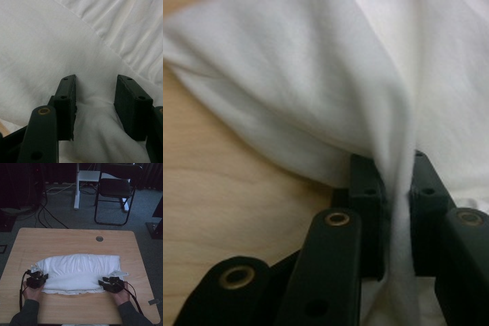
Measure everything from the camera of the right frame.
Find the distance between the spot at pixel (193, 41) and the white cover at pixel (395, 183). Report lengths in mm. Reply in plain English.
Going straight from the spot at pixel (193, 41) to the white cover at pixel (395, 183) covers 79 millimeters.
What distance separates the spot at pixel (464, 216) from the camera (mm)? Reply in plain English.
In this image, the depth of the spot at pixel (464, 216) is roughly 69 millimeters.
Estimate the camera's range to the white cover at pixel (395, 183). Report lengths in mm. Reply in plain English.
The camera depth at the white cover at pixel (395, 183) is 85 millimeters.
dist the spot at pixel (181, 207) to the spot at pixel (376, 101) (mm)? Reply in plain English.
The segment joining the spot at pixel (181, 207) and the spot at pixel (376, 101) has a length of 76 millimeters.
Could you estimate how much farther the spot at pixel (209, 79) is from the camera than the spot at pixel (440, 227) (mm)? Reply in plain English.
Taking the spot at pixel (440, 227) as the reference, the spot at pixel (209, 79) is farther away by 29 millimeters.
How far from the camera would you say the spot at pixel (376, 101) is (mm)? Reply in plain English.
The distance between the lens and the spot at pixel (376, 101) is 91 millimeters.
